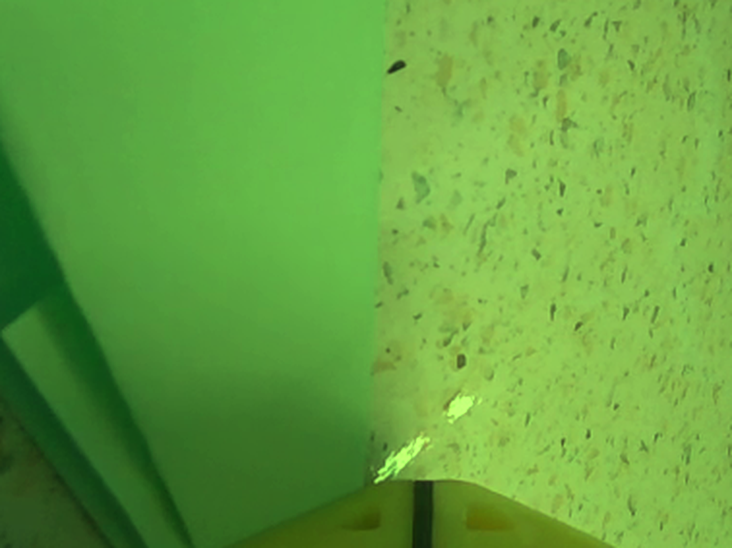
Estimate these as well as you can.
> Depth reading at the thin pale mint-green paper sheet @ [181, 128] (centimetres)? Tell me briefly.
6.3 centimeters from the camera.
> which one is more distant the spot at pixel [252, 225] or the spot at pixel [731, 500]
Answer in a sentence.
That would be the spot at pixel [731, 500].
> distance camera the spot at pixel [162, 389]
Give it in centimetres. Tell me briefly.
Roughly 6.7 centimeters.
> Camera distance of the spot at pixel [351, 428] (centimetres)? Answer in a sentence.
I'd say 8.6 centimeters.
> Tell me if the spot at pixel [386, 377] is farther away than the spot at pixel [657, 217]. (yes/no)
No
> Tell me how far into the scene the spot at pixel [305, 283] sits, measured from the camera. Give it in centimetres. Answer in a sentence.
The depth is 7.6 centimeters.
